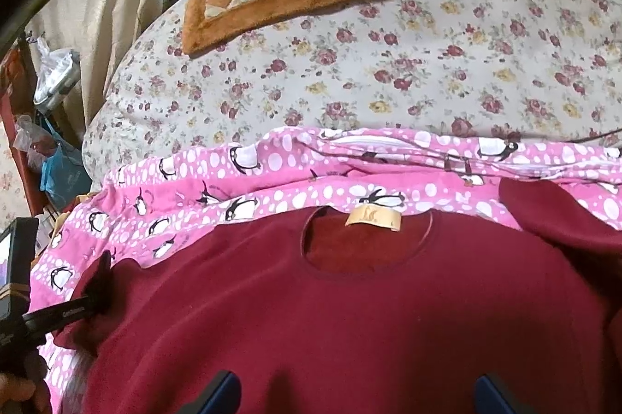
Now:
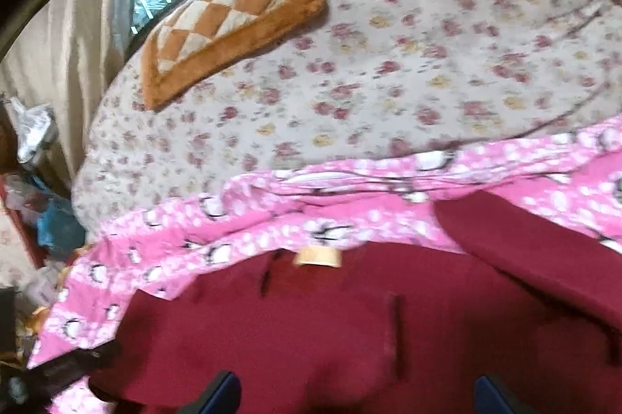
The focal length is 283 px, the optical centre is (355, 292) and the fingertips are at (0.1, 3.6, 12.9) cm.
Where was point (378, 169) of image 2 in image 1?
[439, 144]
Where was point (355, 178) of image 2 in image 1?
[413, 149]
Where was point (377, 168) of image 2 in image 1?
[438, 142]
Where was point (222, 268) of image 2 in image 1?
[248, 222]
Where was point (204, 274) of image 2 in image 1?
[227, 225]
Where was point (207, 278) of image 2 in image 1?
[229, 230]
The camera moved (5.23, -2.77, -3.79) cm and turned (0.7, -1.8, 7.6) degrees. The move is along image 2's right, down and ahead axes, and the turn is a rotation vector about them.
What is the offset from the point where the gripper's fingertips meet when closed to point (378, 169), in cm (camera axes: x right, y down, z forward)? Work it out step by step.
In image 1: (439, 144)
Lens distortion: too large to triangulate
Estimated depth ~ 31.1 cm
Right of the camera ~ 2.7 cm
Down from the camera ~ -14.6 cm
From the fingertips = (right, down, depth) - fingertips = (2.7, -14.6, 31.1) - (0.1, 3.6, 12.9) = (2.6, -18.2, 18.2) cm
Would the fingertips close on that exact spot? no
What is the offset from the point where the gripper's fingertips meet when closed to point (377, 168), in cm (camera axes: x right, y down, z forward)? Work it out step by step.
In image 1: (438, 142)
Lens distortion: too large to triangulate
Estimated depth ~ 31.1 cm
Right of the camera ~ 2.6 cm
Down from the camera ~ -14.7 cm
From the fingertips = (right, down, depth) - fingertips = (2.6, -14.7, 31.1) - (0.1, 3.6, 12.9) = (2.5, -18.3, 18.2) cm
Would the fingertips close on that exact spot? no
